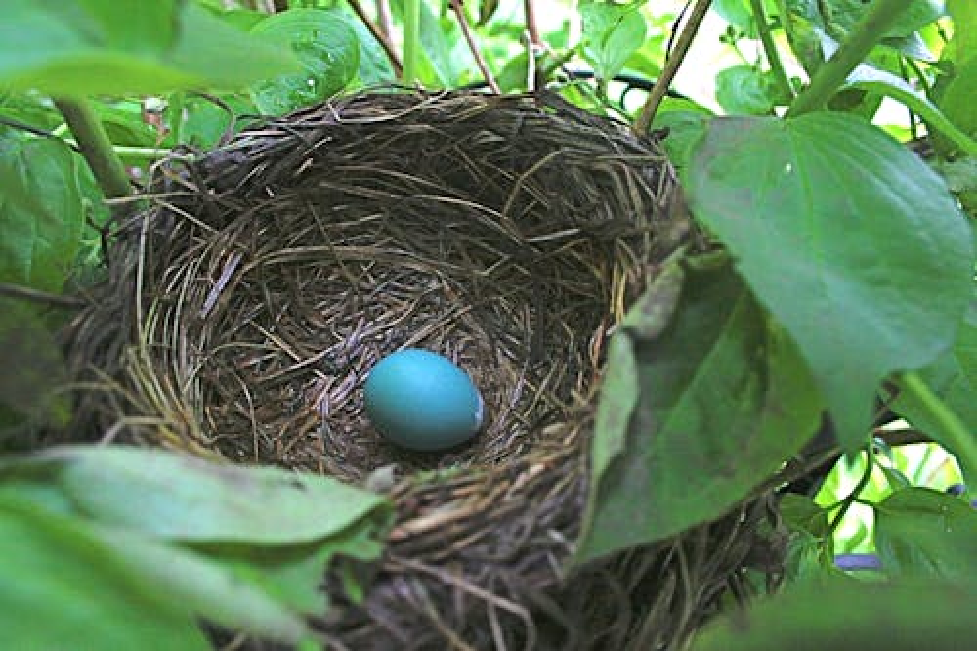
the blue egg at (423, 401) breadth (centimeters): 2.3
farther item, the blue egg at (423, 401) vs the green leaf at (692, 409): blue egg
